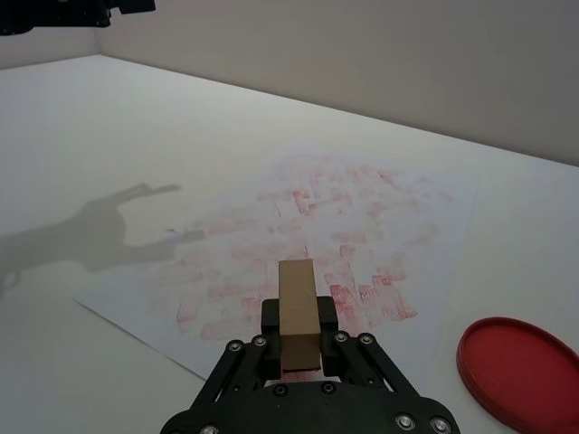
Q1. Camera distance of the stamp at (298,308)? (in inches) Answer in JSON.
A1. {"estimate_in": 6.2}

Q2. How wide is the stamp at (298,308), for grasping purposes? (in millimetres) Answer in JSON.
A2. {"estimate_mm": 17}

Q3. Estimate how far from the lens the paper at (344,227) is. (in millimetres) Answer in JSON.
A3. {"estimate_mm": 289}

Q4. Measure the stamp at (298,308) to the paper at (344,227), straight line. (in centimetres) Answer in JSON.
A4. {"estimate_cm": 14.0}

